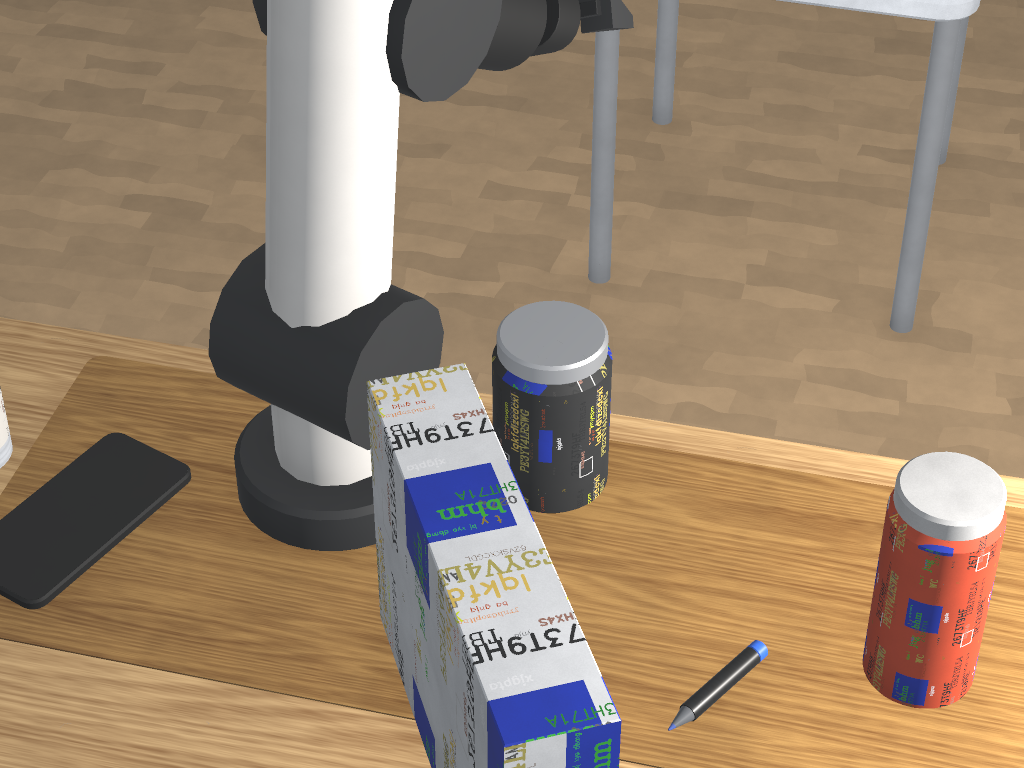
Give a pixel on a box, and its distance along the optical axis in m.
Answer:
[475,590], 1.021 m

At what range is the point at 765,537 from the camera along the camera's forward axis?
132.2 cm

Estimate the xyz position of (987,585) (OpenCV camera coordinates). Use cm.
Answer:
(26.6, 11.3, 115.3)

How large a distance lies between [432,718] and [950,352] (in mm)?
1480

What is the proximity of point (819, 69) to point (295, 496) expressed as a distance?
6.095 ft

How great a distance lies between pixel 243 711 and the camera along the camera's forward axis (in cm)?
121.2

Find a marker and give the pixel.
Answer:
[720,683]

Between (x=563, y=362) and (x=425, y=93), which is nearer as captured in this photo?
(x=425, y=93)

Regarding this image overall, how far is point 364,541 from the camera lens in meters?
1.307

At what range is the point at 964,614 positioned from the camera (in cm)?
115.6

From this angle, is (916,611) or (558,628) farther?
(916,611)

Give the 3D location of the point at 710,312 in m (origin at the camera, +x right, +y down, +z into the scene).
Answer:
(0.245, -0.088, 2.545)

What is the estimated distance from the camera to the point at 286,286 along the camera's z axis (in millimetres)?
1224

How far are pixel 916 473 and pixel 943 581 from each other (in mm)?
61

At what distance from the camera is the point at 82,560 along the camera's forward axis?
1295mm

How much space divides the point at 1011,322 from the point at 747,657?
1.406 meters

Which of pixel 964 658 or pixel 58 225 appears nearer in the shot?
pixel 964 658

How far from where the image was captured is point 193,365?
145.8cm

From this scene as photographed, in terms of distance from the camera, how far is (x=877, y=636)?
1.194 meters
